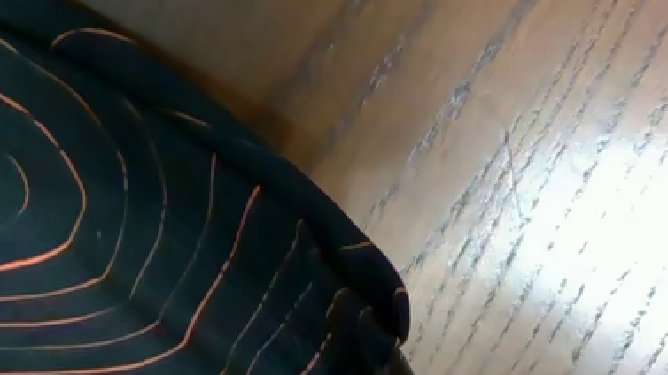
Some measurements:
I wonder if the surface at (227,255) is further away from the camera than the surface at (658,36).
A. Yes
B. No
Answer: A
I want to know how far the surface at (176,292) is from the camera.
A. 15 centimeters
B. 23 centimeters
C. 9 centimeters
D. 6 centimeters
Answer: A
If you measured straight from the surface at (227,255) to the surface at (396,287) with a ruler, what would you get?
A. 8 centimeters
B. 14 centimeters
C. 25 centimeters
D. 4 centimeters
Answer: D
What is the direct line distance between the surface at (233,179) and the surface at (176,292)?
A. 1 centimeter
B. 2 centimeters
C. 3 centimeters
Answer: C
quick q: the surface at (396,287) under 7 centimeters from the cam?
A. Yes
B. No
Answer: B
I'm wondering how far the surface at (658,36) is from the surface at (470,112).
A. 4 centimeters
B. 8 centimeters
Answer: A
From this vantage point, how far off is the surface at (470,112)?
A. 6 centimeters
B. 13 centimeters
Answer: B
please estimate depth for the surface at (233,179)
A. 21 centimeters
B. 14 centimeters
C. 9 centimeters
D. 31 centimeters
Answer: B
